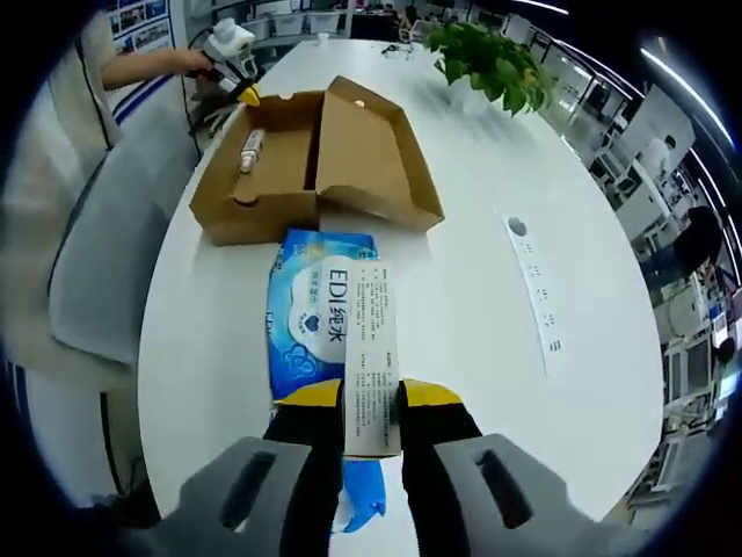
The estimated depth of the blue wipes pack near (307,313) from the camera is 228 mm.
Measured in 3D, the distance from the blue wipes pack near (307,313) to the white carton near (372,370) is 129 mm.
The true width of the white carton near (372,370) is 27 mm.
